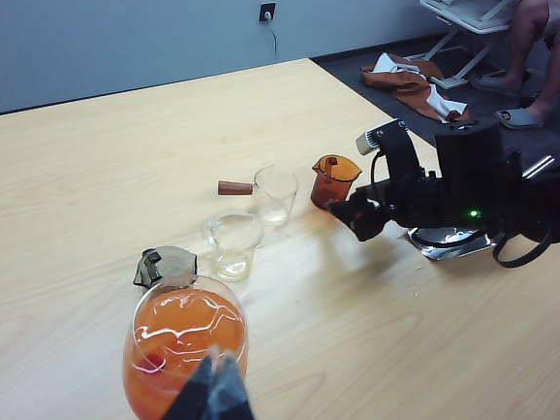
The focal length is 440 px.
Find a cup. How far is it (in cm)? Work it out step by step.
Position in the image: (337, 171)
Edge pixels: (316, 205), (343, 157)
Apparent span = √((343 - 316)² + (205 - 157)²) = 55 px
Physical span ≈ 8.0 cm
Depth = focal length · physical span / apparent span = 440 · 8.0 / 55 = 64.0 cm
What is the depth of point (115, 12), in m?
1.871
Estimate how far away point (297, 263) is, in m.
0.555
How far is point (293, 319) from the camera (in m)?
0.493
